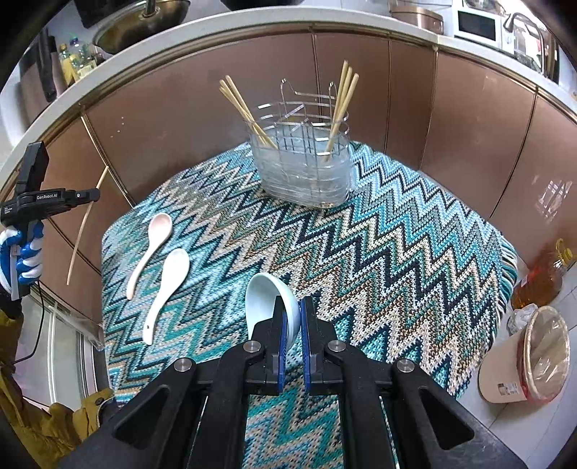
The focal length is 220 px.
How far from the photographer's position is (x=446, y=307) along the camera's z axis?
0.20 m

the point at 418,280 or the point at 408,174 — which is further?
the point at 408,174

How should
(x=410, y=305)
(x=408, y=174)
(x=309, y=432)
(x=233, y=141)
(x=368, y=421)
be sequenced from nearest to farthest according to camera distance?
(x=368, y=421), (x=309, y=432), (x=410, y=305), (x=408, y=174), (x=233, y=141)

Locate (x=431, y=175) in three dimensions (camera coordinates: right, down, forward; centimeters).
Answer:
(69.7, -35.4, 93.3)

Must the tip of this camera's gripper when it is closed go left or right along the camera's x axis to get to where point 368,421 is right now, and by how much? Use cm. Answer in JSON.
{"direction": "right", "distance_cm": 1.8}

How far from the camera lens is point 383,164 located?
1.235ft

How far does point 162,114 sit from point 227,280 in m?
0.40

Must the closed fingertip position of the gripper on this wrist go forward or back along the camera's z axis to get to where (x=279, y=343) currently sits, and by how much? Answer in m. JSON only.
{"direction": "back", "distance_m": 0.048}

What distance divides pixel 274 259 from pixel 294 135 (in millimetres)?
160

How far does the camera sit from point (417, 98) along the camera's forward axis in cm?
64.8

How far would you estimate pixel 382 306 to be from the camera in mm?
215

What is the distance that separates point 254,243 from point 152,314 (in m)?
0.17

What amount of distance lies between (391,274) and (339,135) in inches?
7.29

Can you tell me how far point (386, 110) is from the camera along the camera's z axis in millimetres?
639

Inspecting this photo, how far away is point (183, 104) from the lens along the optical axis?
37.3 centimetres

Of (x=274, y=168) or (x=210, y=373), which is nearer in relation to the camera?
(x=210, y=373)

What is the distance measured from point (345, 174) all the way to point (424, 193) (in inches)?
6.31

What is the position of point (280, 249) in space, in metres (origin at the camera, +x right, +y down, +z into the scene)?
(-0.017, 0.005, 0.281)

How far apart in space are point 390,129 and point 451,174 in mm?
393

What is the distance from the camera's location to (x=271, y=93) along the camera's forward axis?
0.45 metres

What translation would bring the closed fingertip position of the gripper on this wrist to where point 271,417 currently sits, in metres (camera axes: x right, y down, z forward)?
(-0.021, 0.119, 0.028)

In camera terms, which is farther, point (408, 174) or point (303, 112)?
point (303, 112)

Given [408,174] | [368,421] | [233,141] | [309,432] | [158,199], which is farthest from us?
[233,141]

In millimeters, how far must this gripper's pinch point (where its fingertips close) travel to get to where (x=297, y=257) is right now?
143

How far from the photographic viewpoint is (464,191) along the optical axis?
77.7 cm

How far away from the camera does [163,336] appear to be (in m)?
0.22

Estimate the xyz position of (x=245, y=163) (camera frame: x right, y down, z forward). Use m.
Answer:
(-0.100, -0.170, 0.434)
